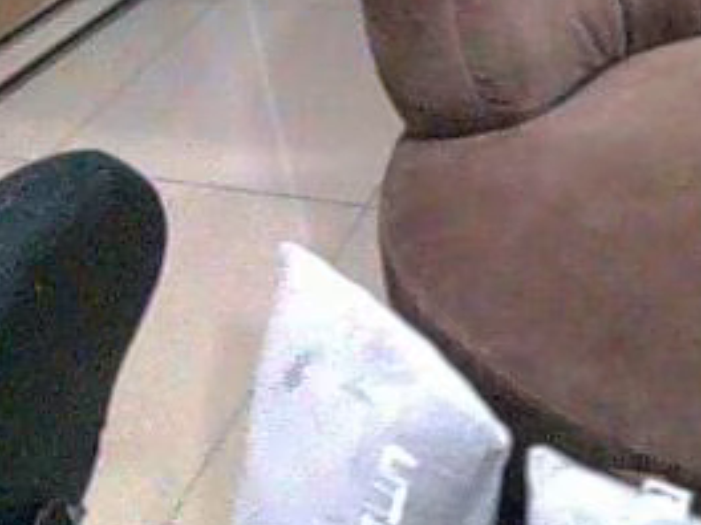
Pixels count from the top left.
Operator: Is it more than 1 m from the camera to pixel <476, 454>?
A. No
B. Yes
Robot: A. No
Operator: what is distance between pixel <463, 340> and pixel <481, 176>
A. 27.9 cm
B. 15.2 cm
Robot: B. 15.2 cm
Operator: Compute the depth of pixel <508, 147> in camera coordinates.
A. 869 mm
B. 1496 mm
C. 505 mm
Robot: A. 869 mm
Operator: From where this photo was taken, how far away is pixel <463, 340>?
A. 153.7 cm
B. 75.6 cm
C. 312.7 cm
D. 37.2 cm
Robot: B. 75.6 cm
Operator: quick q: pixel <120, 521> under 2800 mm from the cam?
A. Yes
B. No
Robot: A. Yes
